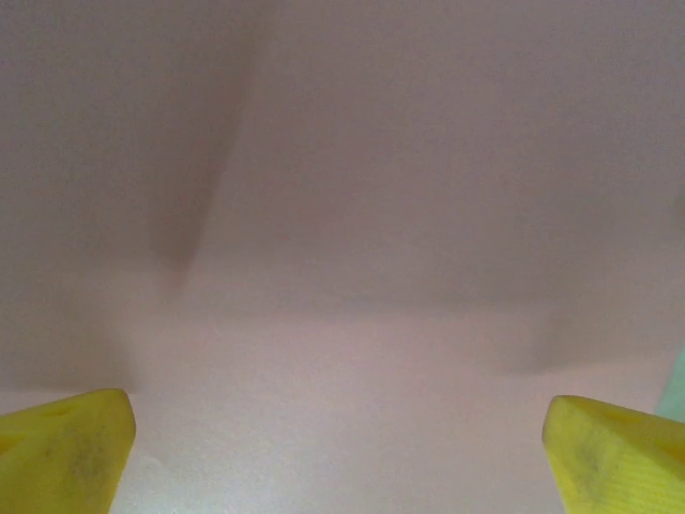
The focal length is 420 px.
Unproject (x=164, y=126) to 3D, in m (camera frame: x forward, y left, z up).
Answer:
(0.076, 0.031, 0.024)

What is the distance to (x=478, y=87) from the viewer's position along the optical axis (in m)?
0.075

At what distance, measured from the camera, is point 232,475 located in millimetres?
116

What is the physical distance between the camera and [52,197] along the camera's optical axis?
0.081 metres

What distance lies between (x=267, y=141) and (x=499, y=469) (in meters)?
0.109

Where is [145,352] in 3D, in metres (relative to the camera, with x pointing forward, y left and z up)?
(0.097, 0.044, -0.021)

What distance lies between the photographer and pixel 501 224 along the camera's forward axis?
87 millimetres

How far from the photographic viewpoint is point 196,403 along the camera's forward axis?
10.4cm

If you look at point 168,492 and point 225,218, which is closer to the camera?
point 225,218

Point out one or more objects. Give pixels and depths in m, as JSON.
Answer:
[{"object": "sheet", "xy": [343, 214], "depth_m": 0.084}]

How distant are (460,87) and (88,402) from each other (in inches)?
3.66

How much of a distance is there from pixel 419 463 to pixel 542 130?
0.091m

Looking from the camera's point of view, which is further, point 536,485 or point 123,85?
point 536,485

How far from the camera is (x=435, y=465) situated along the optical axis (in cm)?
11.8

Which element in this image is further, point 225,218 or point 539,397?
point 539,397

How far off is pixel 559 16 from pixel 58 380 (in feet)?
0.424

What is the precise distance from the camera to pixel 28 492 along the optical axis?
64 mm

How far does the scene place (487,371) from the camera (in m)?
0.103
